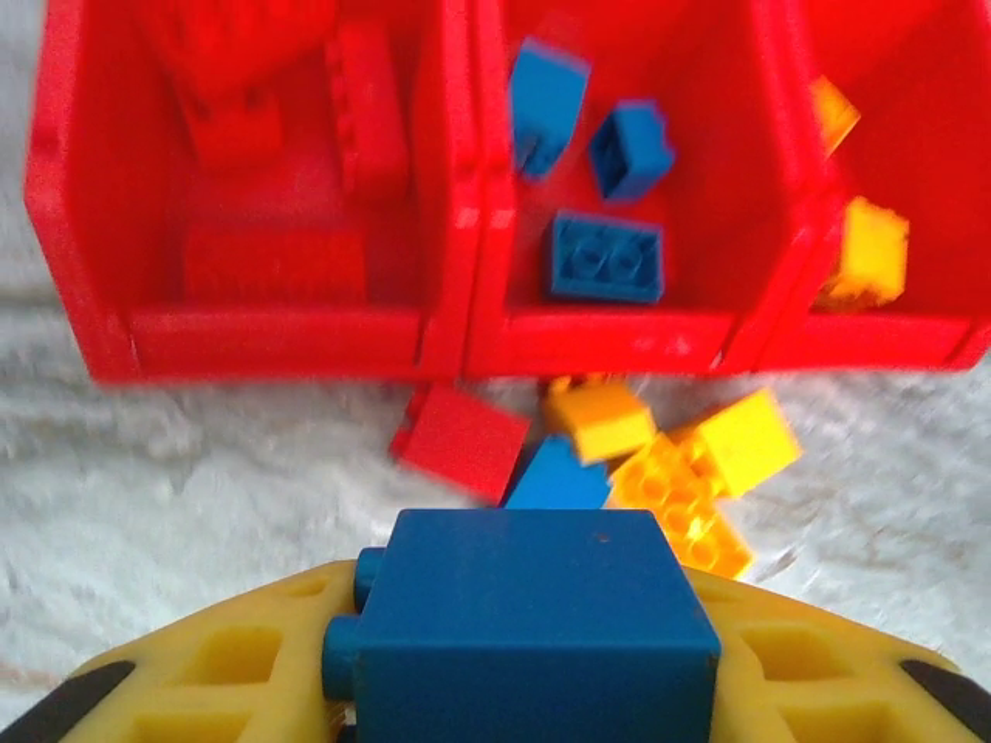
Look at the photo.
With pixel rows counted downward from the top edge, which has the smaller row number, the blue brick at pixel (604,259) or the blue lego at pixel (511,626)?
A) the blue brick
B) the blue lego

A

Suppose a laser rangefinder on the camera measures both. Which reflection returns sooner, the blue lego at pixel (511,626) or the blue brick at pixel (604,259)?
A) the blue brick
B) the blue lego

B

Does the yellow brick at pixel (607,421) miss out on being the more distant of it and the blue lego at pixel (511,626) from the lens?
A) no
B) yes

A

